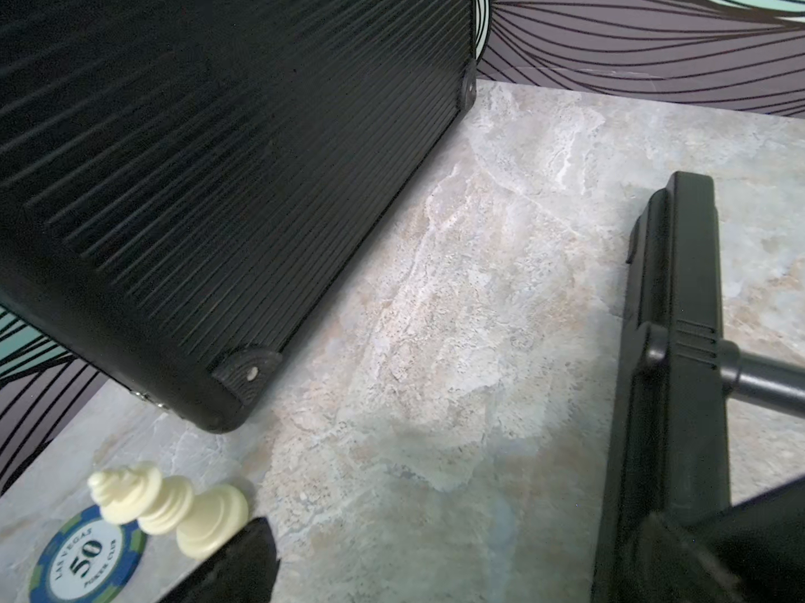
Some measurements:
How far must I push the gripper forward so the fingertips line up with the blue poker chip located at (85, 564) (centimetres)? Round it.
It's 3 centimetres.
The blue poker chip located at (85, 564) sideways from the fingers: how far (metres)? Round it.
About 0.15 metres left, I think.
